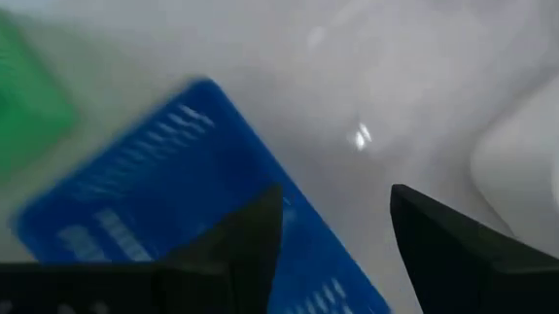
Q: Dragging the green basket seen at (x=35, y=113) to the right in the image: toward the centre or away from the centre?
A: toward the centre
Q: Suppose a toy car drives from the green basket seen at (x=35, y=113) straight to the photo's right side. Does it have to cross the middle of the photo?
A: yes
